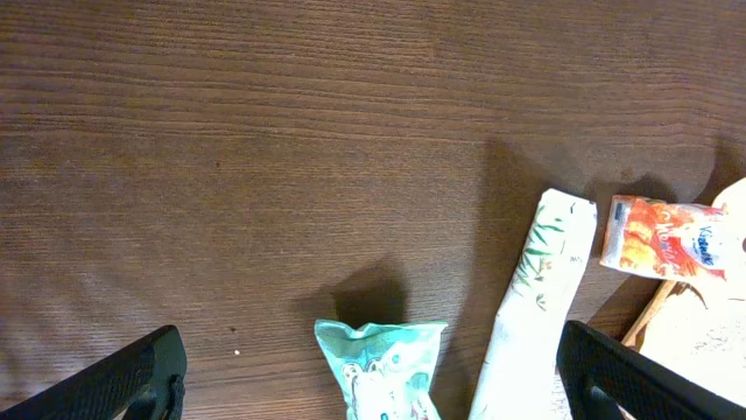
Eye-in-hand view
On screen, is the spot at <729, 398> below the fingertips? yes
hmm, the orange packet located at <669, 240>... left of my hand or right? right
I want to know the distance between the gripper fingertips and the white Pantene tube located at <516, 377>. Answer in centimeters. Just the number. 19.8
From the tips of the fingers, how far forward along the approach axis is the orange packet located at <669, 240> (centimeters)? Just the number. 14.9
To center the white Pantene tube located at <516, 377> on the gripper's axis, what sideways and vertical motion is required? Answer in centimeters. right 9.6 / down 13.8
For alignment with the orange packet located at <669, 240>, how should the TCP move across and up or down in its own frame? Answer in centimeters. right 20.1 / down 5.8
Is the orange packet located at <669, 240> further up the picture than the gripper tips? yes
